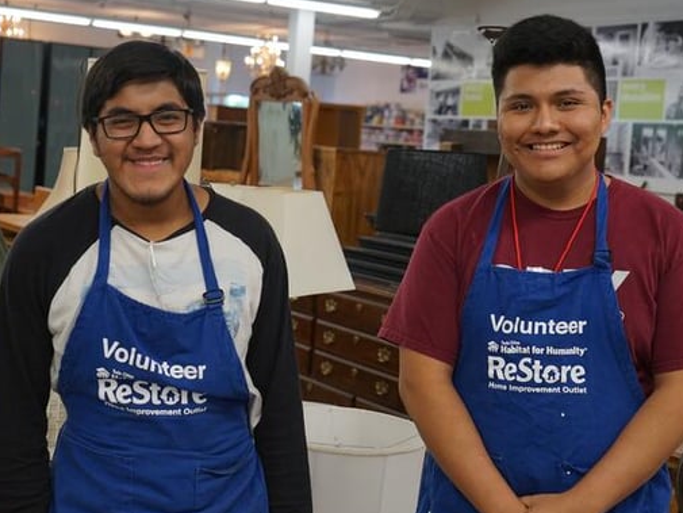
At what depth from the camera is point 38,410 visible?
180 centimetres

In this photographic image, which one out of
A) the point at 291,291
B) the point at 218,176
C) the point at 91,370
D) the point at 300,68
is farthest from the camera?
the point at 300,68

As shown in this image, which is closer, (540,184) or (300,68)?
(540,184)

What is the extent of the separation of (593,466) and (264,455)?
54 cm

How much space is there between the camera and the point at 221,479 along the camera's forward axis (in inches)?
69.8

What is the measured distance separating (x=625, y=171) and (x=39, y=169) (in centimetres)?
785

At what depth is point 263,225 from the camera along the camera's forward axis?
1.86 metres

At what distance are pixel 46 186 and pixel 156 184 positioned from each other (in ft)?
46.2

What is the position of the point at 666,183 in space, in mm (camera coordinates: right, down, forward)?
(3500, -787, 12105)

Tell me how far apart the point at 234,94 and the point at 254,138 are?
19.6m

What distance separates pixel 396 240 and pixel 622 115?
299 inches

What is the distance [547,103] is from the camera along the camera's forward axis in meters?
1.79

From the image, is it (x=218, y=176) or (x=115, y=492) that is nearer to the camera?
(x=115, y=492)

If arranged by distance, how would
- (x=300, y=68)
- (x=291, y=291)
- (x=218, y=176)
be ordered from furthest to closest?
(x=300, y=68), (x=218, y=176), (x=291, y=291)

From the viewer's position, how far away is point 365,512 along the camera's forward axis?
260 centimetres

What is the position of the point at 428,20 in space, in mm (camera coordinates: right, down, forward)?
(1193, -3242, 15452)

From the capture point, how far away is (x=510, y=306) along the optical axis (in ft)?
5.94

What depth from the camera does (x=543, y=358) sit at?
179cm

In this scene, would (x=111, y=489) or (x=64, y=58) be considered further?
(x=64, y=58)

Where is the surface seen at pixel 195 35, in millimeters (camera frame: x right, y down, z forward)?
(-2404, -3628, 18485)

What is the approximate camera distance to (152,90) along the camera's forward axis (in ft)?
5.72

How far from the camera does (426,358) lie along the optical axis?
1.86m

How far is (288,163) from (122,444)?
5.10 metres
